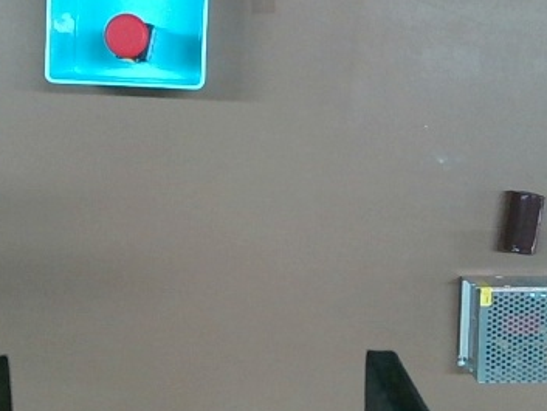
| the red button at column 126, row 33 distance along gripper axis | 37 cm. |
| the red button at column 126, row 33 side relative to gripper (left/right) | Left. |
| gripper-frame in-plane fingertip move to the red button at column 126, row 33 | 8 cm left, 12 cm up. |
